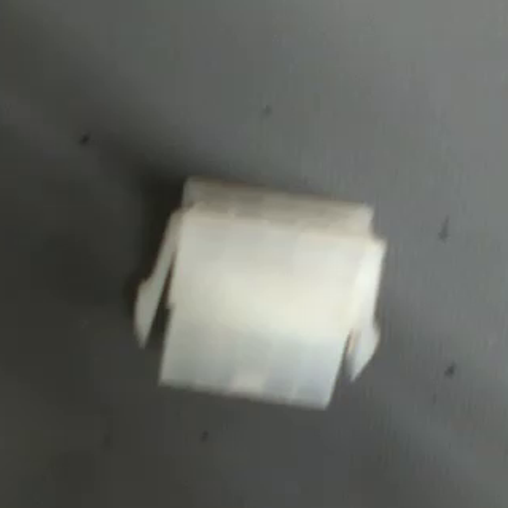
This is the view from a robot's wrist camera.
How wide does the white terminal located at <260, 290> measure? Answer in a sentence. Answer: To fit around the white terminal located at <260, 290>, the fingers should spread 0.030 m.
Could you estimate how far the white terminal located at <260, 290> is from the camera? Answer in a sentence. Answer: The z-distance from the camera to the white terminal located at <260, 290> is 0.118 m.
